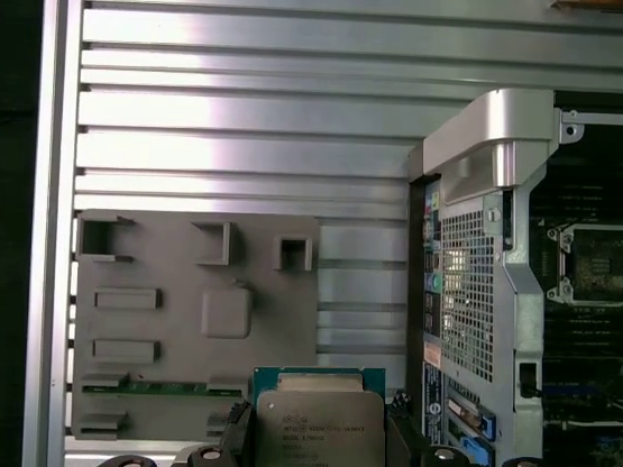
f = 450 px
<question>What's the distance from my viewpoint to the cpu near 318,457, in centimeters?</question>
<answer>14 cm.</answer>
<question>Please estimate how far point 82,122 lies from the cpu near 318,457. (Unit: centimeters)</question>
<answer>38 cm.</answer>
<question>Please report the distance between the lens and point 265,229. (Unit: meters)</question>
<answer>0.41 m.</answer>
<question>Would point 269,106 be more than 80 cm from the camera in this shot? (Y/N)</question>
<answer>N.</answer>
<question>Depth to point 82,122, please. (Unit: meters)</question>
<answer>0.41 m.</answer>
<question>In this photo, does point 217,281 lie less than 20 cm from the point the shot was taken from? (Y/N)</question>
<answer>N.</answer>
